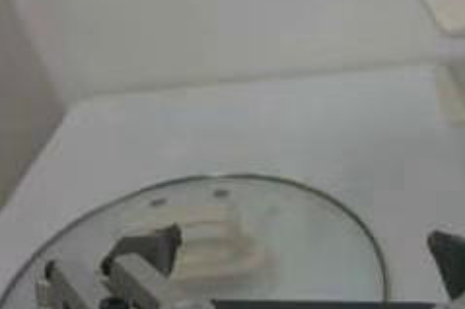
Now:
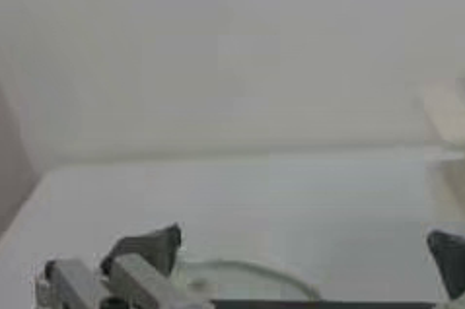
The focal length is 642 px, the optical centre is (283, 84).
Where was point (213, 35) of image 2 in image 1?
out of view
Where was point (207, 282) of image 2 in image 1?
[230, 192]
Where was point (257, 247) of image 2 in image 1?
[278, 163]
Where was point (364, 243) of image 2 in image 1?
[381, 155]
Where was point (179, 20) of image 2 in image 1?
out of view
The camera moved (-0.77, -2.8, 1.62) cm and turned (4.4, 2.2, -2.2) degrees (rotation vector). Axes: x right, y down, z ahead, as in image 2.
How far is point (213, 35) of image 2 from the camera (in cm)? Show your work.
Match in image 1: out of view, so can't triangulate
Estimated depth ≈ 70.6 cm
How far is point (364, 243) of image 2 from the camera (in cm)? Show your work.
Match in image 1: (381, 155)
Lens distortion: small
Corrected for the turn = (381, 155) rotated by (-4.4, -2.2, 2.2) degrees = (353, 208)
Shift in y = 208 − 243 = -35 px
Pixels from centre = 208 − 84 = 124 px
Depth = (focal length × move down − pixels from centre × move ahead) / shift = (642 × (-2.8) − 124 × 1.62) / (-35) = (-1797.6 − 200.88) / (-35) = -1998.48 / (-35) = 57.1 cm
